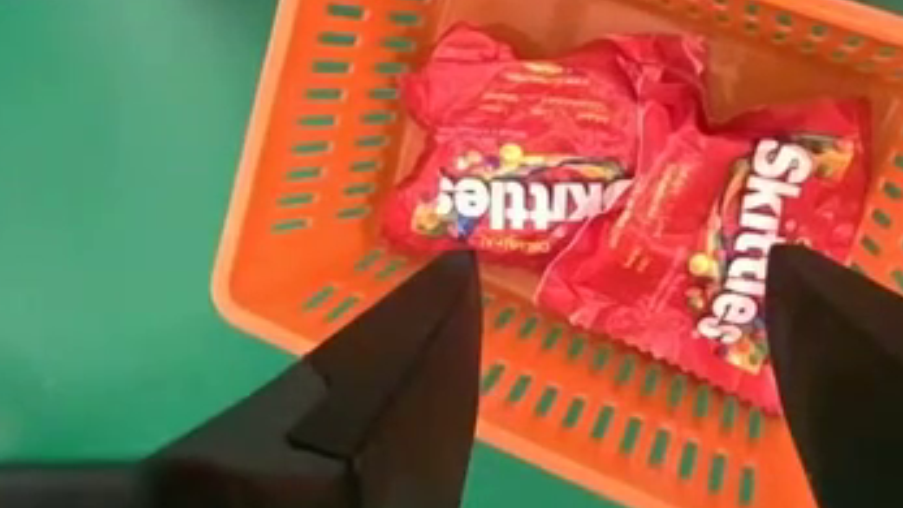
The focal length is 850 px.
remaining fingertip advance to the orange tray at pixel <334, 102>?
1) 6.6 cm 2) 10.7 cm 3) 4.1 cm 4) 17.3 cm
2)

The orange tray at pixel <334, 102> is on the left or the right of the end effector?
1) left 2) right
1)

